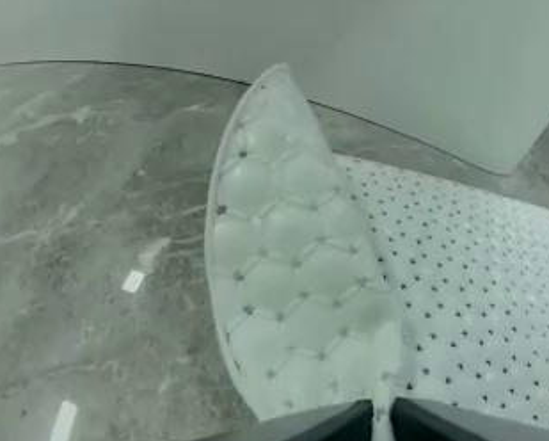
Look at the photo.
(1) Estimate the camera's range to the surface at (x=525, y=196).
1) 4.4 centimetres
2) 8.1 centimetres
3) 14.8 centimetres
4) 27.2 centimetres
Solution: 4) 27.2 centimetres
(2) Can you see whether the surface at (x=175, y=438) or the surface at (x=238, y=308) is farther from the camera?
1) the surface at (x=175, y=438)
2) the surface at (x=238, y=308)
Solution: 2) the surface at (x=238, y=308)
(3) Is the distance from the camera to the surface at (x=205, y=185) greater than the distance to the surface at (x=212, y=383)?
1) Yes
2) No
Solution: 1) Yes
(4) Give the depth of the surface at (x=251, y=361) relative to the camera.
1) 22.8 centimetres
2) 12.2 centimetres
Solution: 2) 12.2 centimetres
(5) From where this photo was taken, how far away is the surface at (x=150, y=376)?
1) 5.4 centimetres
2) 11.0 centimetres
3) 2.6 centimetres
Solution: 2) 11.0 centimetres
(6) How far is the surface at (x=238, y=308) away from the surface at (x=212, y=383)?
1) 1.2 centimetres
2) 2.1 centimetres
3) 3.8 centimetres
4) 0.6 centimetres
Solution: 3) 3.8 centimetres
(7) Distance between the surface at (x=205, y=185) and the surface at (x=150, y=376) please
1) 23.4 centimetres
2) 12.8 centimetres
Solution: 2) 12.8 centimetres
